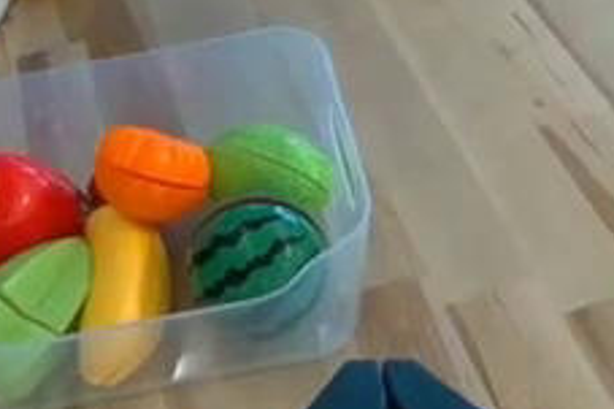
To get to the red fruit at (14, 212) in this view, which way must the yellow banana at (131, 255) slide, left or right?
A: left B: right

A

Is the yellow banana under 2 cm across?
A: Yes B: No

B

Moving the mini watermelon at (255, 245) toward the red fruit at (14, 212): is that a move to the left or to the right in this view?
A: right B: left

B

